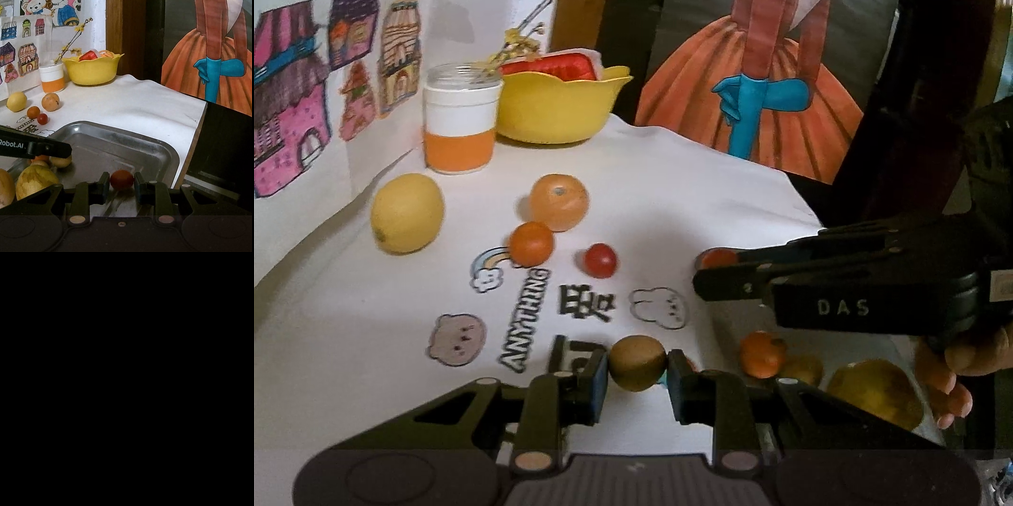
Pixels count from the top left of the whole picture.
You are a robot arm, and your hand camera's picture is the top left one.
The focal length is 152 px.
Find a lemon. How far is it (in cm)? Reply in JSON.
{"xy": [17, 101], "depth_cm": 32.6}
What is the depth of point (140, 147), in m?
0.223
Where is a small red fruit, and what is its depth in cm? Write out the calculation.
Location: (122, 180)
Endpoints: (119, 169), (124, 190)
Span in pixels = √((124 - 119)² + (190 - 169)²) = 22 px
True span ≈ 2.1 cm
Distance from the camera = focal length · true span / span in pixels = 152 · 2.1 / 22 = 14.5 cm
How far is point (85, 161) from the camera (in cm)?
20.8
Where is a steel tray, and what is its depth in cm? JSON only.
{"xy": [172, 153], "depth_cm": 19.5}
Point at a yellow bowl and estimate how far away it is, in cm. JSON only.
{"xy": [93, 69], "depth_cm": 42.2}
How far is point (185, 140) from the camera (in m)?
0.244
